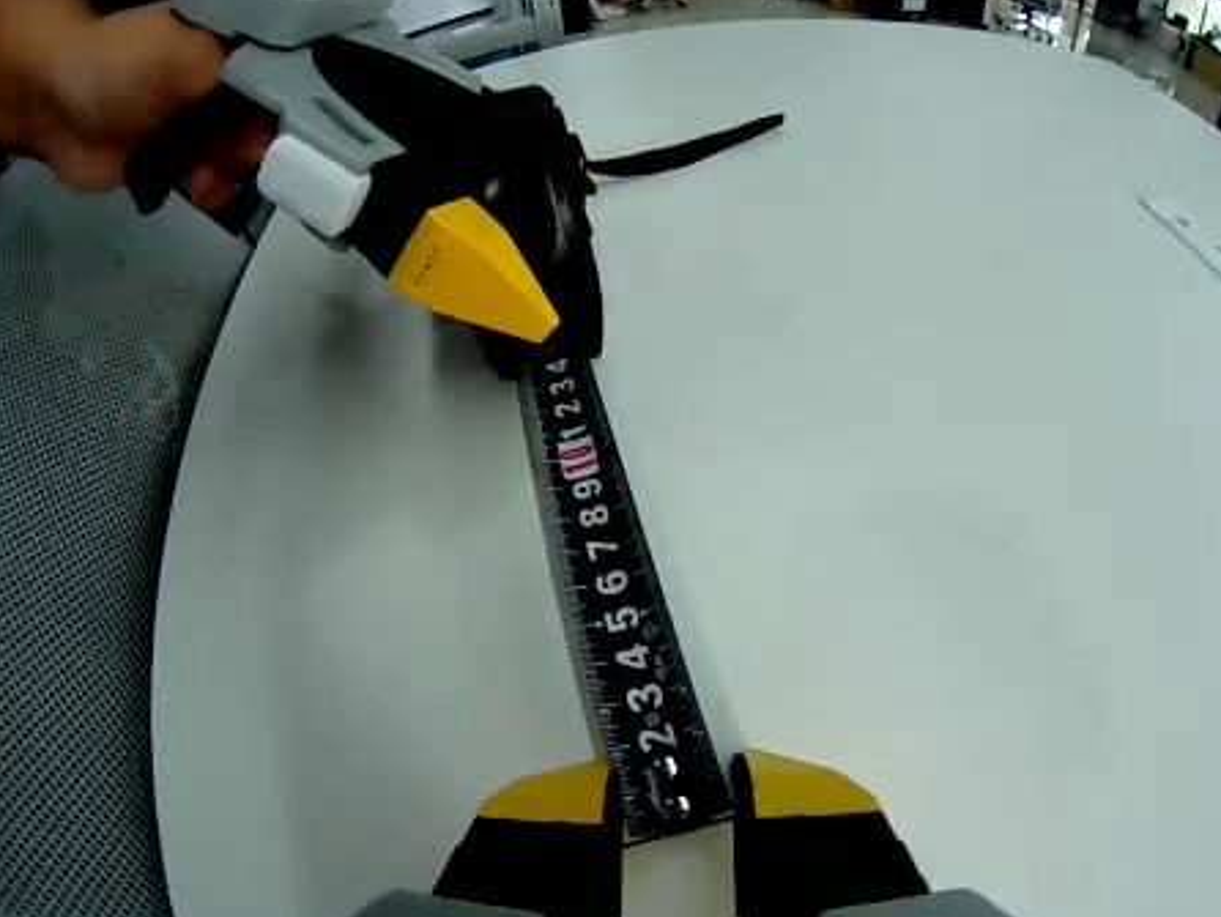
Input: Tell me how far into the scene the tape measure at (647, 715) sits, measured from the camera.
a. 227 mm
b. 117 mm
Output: b
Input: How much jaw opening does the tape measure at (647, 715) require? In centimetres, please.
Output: 2.3 cm.
